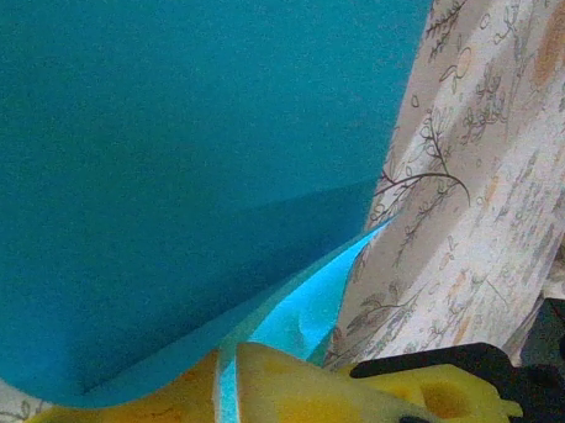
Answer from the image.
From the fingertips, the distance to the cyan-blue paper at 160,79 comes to 5.9 centimetres.
